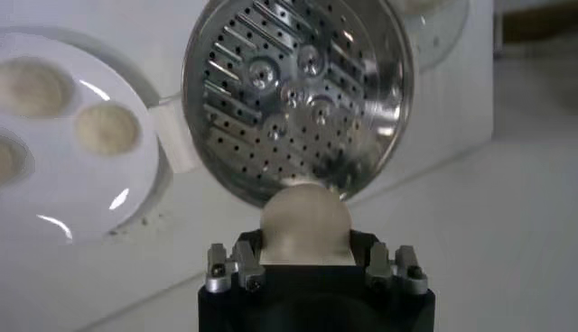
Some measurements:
The estimated depth of the spot at pixel (436, 284) from the camera is 51 centimetres.
Looking through the camera, the spot at pixel (428, 161) is about 68 centimetres away.
The segment joining the spot at pixel (135, 189) and the spot at pixel (482, 141) has a length of 76 centimetres.
